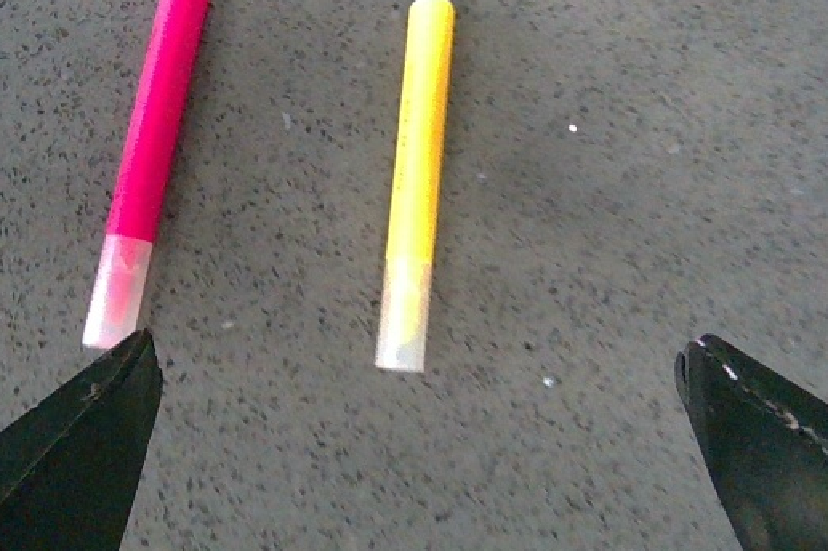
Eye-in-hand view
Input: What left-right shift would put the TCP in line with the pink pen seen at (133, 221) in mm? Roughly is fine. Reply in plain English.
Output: Around 79 millimeters to the left.
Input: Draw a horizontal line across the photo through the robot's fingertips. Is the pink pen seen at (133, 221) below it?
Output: No.
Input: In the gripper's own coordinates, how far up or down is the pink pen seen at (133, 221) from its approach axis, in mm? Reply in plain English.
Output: Move 35 millimeters down.
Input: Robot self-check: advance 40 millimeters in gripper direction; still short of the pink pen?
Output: yes
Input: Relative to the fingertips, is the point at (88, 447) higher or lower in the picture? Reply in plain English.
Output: The point at (88, 447) is lower in the picture.
